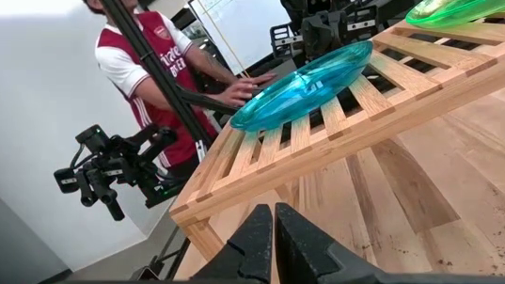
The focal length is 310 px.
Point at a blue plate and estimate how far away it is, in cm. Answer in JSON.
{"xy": [308, 87], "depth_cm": 25.4}
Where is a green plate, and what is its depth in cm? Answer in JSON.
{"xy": [447, 9], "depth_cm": 26.6}
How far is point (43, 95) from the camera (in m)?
2.859
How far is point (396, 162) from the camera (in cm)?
44.8
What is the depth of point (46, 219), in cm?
342.6
